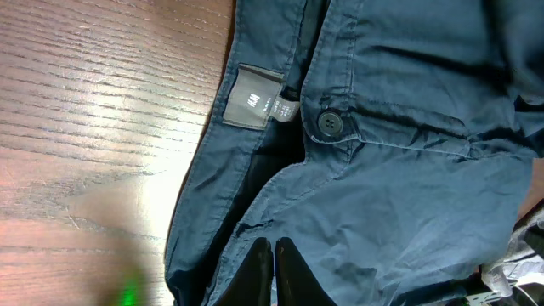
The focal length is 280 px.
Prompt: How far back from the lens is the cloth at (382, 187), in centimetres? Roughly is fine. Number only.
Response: 26

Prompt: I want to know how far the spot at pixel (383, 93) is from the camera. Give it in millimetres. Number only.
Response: 195

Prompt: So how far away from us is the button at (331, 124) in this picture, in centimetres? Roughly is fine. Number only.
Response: 18

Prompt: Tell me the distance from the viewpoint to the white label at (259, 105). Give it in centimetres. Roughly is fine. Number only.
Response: 18

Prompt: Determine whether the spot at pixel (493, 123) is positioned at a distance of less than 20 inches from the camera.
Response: Yes

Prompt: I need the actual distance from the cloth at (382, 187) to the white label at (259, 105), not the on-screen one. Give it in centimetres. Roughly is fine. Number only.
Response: 15

